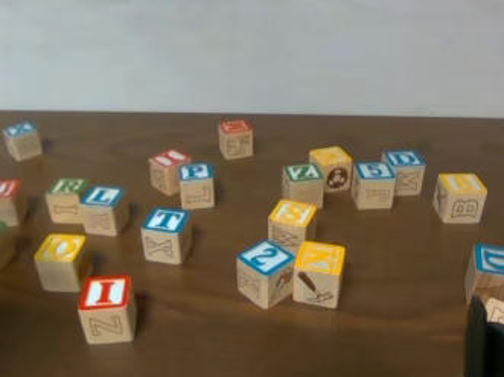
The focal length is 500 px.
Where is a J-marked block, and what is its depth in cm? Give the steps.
Location: (265, 263)
Edge pixels: (264, 240), (264, 307)
Size in the image = 307 - 240 = 67 px
Real size ≈ 4.5 cm
Distance from the camera = focal length × real size / size in the image = 500 × 4.5 / 67 = 33.6 cm
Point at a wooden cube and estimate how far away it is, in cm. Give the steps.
Location: (105, 307)
Edge pixels: (105, 278), (109, 343)
Size in the image = √((109 - 105)² + (343 - 278)²) = 65 px
Real size ≈ 4.0 cm
Distance from the camera = focal length × real size / size in the image = 500 × 4.0 / 65 = 30.8 cm
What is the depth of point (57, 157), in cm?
54.3
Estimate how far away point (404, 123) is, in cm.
56.6
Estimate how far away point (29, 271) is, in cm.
37.8
